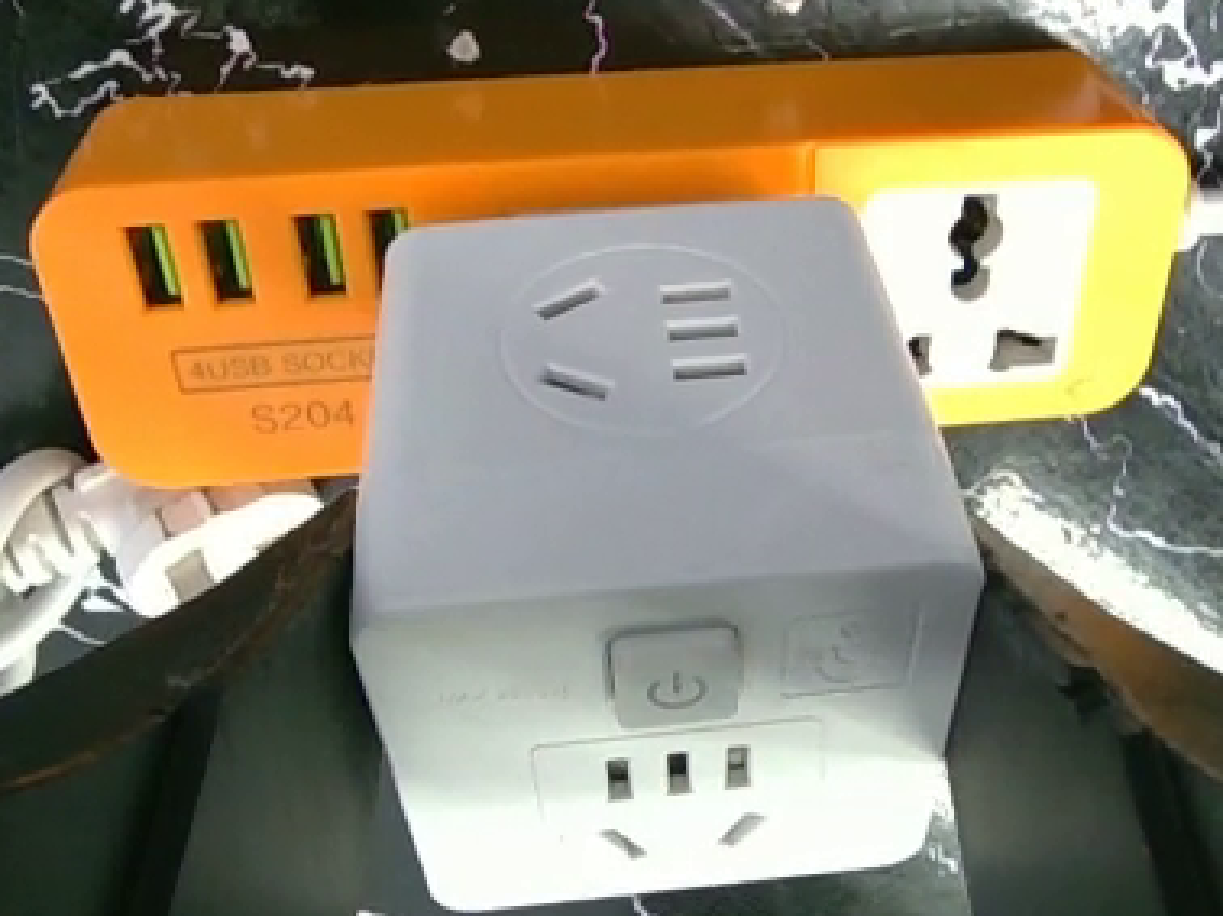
If this image were displayed mirrored, would the orange power strip show up on the right or left half?
right
A curtain is raised over the photo from its bottom edge. Which of the orange power strip or the plug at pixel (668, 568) gets covered first?
the plug
If the picture loses rows of pixels from its bottom, does the plug outlast the orange power strip?
no
Which is horizontally closer to the image's right edge, the orange power strip or the plug?
the plug
If the plug were moved to exactly where the orange power strip is, would it look smaller in the photo?
yes
Towing the plug and the orange power strip away from the lens together, is the plug the trailing one?
yes
